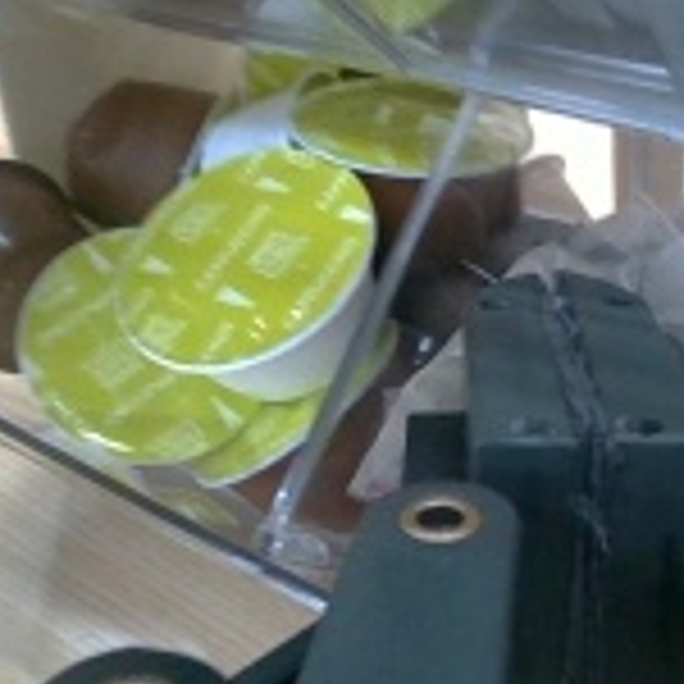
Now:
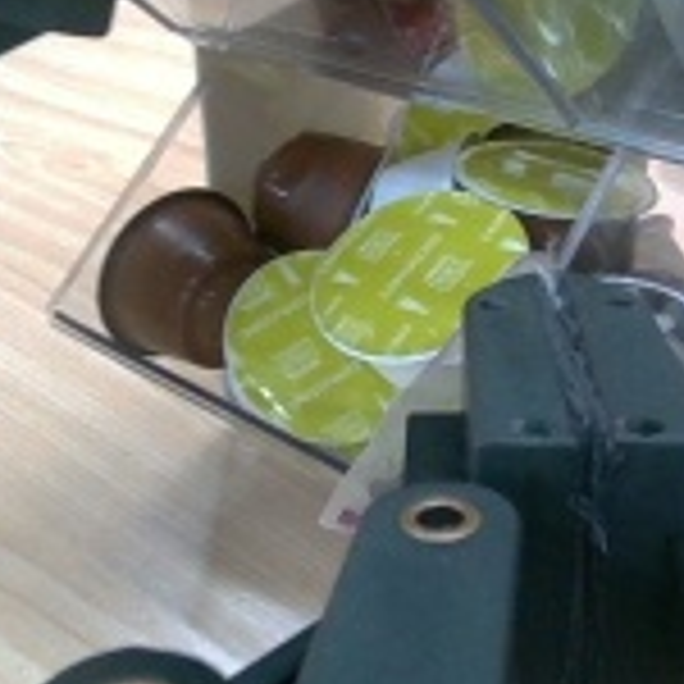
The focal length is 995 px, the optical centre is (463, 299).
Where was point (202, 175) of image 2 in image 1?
[3, 139]
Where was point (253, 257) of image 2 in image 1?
[60, 238]
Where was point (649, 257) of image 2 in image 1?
[524, 218]
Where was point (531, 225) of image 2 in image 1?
[375, 188]
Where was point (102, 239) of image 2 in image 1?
out of view
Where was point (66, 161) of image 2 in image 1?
out of view
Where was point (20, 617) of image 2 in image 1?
out of view
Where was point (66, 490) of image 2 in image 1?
out of view
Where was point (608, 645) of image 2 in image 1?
on the gripper
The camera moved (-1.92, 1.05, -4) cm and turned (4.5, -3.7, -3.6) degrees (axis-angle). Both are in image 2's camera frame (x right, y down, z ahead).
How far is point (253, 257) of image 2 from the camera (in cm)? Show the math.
Match in image 1: (60, 238)
Lens distortion: small
Without the rotation = (60, 238) rotated by (-4.5, 3.7, 3.6) degrees = (136, 294)
Shift in x = 136 - 253 = -117 px
Pixels from centre = 136 - 463 = -327 px
Depth = (focal length · move right - pixels from centre · move ahead) / shift = (995 · (-1.92) - (-327) · (-4)) / (-117) = (-1910.4 - 1308) / (-117) = -3218.4 / (-117) = 27.5 cm
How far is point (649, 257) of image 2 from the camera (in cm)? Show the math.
Match in image 1: (524, 218)
Lens distortion: small
Without the rotation = (524, 218) rotated by (-4.5, 3.7, 3.6) degrees = (591, 302)
Shift in x = 591 - 649 = -58 px
Pixels from centre = 591 - 463 = 128 px
Depth = (focal length · move right - pixels from centre · move ahead) / shift = (995 · (-1.92) - 128 · (-4)) / (-58) = (-1910.4 - (-512)) / (-58) = -1398.4 / (-58) = 24.1 cm
